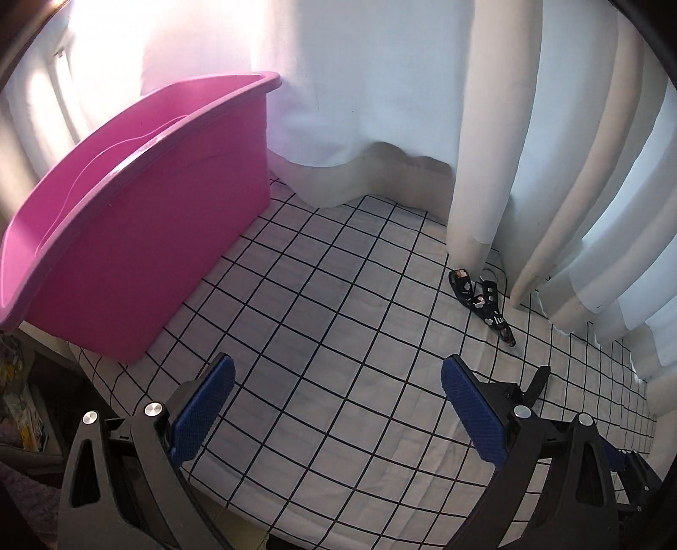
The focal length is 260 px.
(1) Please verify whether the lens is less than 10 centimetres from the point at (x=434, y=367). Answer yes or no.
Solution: No.
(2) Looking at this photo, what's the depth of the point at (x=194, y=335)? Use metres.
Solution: Around 0.252 metres.
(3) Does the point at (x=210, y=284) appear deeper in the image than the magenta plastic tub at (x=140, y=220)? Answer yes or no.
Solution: Yes.
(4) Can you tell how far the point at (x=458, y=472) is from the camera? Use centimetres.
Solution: Around 19.0 centimetres.
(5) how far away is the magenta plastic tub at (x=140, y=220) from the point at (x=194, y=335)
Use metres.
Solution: Around 0.144 metres.
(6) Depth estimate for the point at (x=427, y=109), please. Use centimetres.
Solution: Around 24.5 centimetres.
